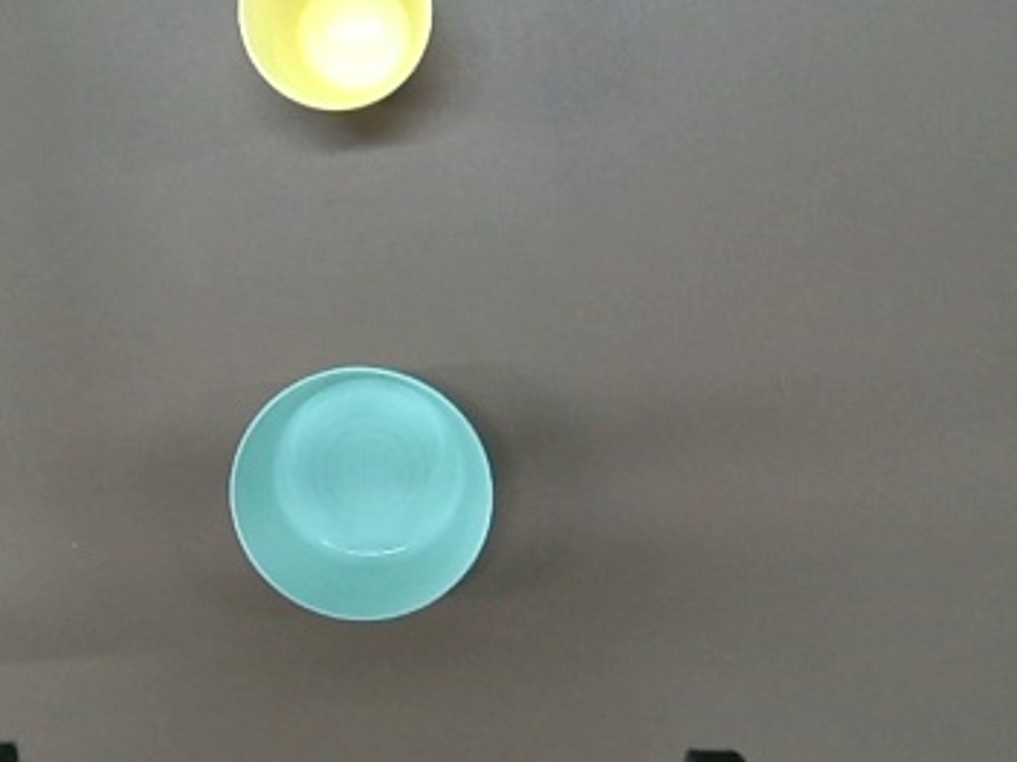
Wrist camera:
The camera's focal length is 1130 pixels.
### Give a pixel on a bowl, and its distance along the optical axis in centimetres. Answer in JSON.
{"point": [357, 493], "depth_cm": 55.3}

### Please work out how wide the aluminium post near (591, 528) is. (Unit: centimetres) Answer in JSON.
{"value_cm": null}

